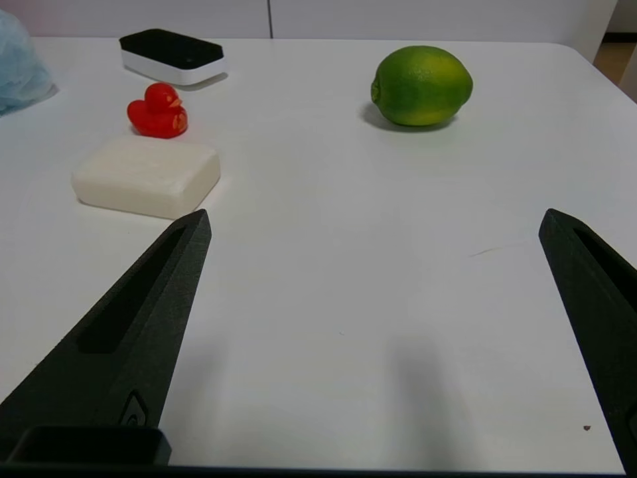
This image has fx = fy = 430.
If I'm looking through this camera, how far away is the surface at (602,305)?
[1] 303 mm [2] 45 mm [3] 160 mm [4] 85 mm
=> 4
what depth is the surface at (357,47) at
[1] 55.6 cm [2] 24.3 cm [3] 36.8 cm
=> 1
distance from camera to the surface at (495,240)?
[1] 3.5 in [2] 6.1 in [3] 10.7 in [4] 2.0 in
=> 3
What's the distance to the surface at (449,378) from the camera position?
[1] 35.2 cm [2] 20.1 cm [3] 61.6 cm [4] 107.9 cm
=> 2
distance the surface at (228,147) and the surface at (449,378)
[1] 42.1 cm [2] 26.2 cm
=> 2
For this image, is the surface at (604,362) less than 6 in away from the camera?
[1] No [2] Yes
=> 2
